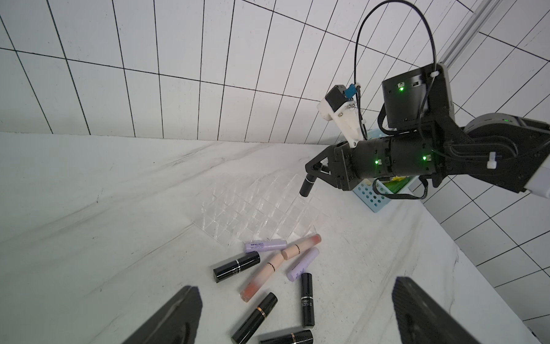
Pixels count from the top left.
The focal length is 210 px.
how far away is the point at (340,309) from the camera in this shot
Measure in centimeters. roughly 35.5 cm
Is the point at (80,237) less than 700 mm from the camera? yes
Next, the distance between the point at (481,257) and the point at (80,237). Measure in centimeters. roughly 93.4 cm
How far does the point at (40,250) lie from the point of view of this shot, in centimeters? roughly 29.0 cm
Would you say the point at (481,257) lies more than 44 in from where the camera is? no
